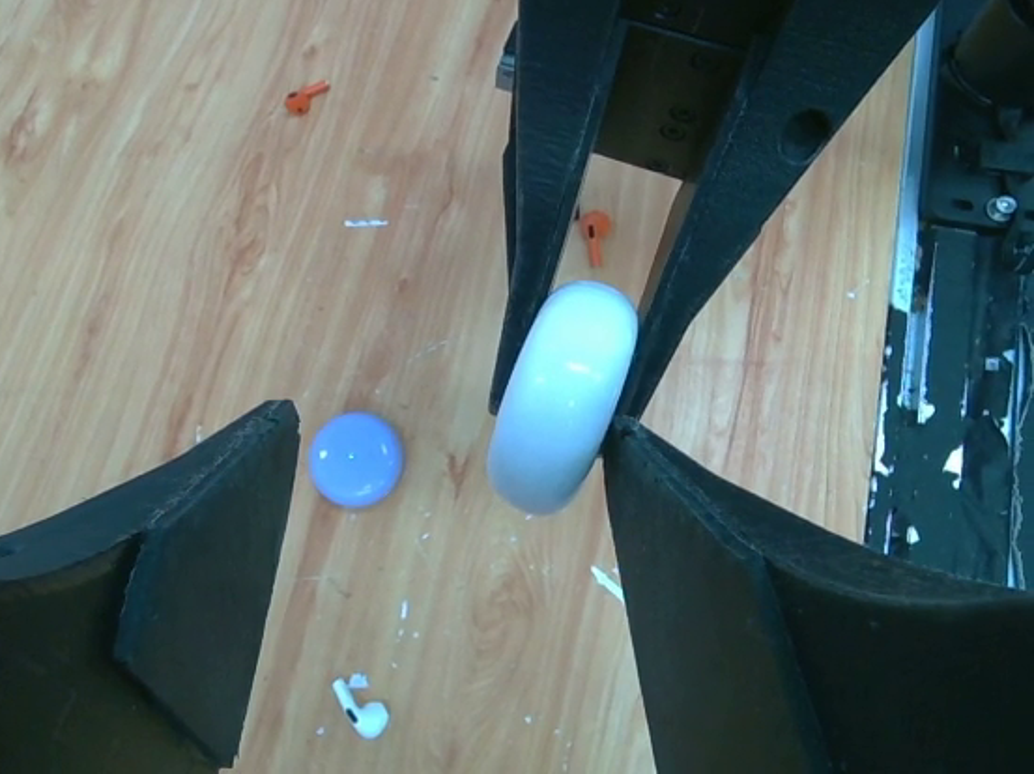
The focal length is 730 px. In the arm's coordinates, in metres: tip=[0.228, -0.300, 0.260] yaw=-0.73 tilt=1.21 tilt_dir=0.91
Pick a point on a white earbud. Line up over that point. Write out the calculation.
White earbud: pixel (371, 716)
Where the gripper would land: (526, 523)
Error right in the image ≈ -0.074 m
Error up in the image ≈ -0.093 m
Image right, in the arm's axes = (cos(yaw), sin(yaw)) = (cos(-0.73), sin(-0.73)) = (0.745, -0.667)
Image up, in the arm's axes = (-sin(yaw), cos(yaw)) = (0.667, 0.745)
Move = error right × image right + error up × image up = -0.074 × (0.745, -0.667) + (-0.093) × (0.667, 0.745) = (-0.117, -0.020) m
Goal = tip + move = (0.228, -0.300) + (-0.117, -0.020) = (0.111, -0.320) m
Length of the move = √((-0.117)² + (-0.020)²) = 0.119 m
Already lined up (within 0.02 m)? 0.119 ≥ 0.02, so no
